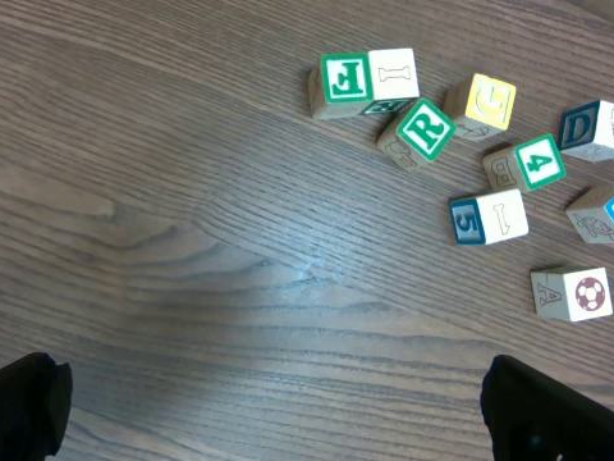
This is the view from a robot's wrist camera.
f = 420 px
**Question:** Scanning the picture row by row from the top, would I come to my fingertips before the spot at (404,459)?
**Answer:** yes

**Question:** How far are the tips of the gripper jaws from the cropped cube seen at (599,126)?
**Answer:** roughly 299mm

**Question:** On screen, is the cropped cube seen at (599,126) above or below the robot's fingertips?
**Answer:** above

